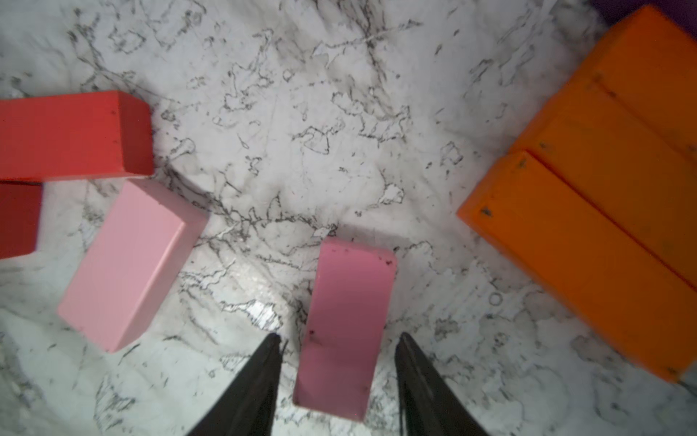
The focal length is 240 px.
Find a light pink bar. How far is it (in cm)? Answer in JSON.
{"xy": [131, 263], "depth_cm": 9.5}
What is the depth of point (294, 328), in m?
0.107
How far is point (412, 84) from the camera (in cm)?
10.1
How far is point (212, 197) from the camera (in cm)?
10.8
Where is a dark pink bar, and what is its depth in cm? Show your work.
Pixel: (350, 302)
Endpoints: (307, 321), (382, 336)
Apparent size = sqrt((382 - 307)^2 + (336 - 321)^2) = 76 px
True size: about 2.8 cm
Depth = focal length * true size / apparent size = 240 * 2.8 / 76 = 8.8 cm
